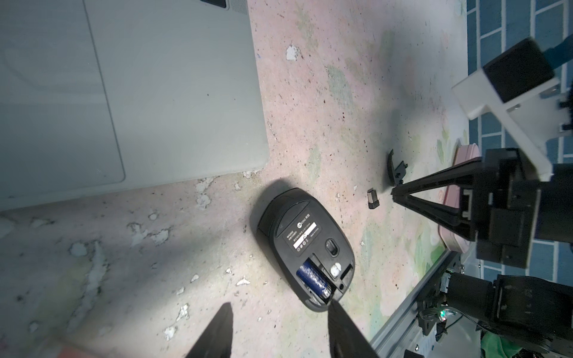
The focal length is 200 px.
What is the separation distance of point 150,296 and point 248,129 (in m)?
0.11

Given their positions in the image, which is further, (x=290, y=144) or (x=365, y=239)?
(x=365, y=239)

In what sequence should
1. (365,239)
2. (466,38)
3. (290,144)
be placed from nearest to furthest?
(290,144) → (365,239) → (466,38)

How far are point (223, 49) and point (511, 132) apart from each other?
0.670ft

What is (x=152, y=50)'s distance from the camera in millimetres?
101

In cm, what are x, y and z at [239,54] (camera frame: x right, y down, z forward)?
(-2.6, -8.2, 12.8)

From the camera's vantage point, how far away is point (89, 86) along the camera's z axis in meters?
0.09

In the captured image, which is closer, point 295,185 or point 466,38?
point 295,185

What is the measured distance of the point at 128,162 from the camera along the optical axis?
3.79 inches

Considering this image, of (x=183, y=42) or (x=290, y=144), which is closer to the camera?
(x=183, y=42)

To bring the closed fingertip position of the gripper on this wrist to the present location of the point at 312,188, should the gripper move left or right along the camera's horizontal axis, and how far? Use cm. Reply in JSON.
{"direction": "right", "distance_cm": 2.9}

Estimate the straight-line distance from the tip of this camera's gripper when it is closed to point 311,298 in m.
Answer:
0.06

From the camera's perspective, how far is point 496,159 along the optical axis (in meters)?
0.17

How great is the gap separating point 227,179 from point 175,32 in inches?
3.15

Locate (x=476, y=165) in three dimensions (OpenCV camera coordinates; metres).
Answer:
(0.171, -0.022, 0.175)

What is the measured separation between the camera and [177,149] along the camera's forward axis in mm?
109

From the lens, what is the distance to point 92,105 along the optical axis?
3.48 inches

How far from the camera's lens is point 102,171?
91mm

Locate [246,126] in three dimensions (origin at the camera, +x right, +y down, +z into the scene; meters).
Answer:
(-0.022, -0.040, 0.131)

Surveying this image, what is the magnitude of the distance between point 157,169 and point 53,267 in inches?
2.28

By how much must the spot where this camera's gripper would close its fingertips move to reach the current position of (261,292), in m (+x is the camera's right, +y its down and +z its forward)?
(-0.014, 0.021, 0.057)

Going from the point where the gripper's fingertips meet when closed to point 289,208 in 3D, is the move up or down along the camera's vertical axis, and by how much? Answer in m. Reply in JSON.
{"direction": "up", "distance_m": 0.039}

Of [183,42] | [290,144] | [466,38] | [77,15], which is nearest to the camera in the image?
[77,15]

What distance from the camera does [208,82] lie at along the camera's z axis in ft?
0.39

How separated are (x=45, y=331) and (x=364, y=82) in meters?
0.29

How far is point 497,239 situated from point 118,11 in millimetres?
264

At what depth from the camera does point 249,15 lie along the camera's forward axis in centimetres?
13.9
